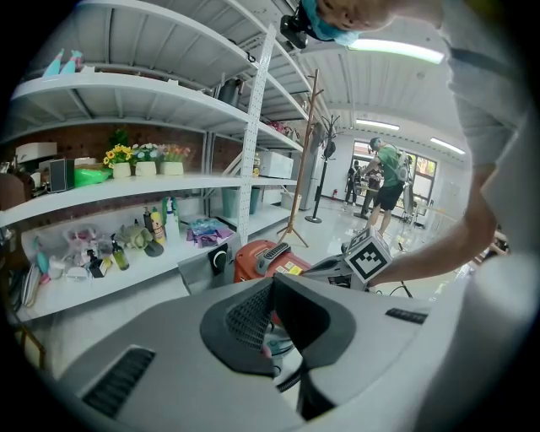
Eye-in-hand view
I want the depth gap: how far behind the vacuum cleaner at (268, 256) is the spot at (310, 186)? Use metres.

roughly 2.04 m

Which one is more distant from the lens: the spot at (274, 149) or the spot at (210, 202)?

the spot at (274, 149)

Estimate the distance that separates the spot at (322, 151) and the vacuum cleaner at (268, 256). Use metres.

roughly 2.73 m

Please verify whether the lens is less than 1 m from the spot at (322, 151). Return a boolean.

false

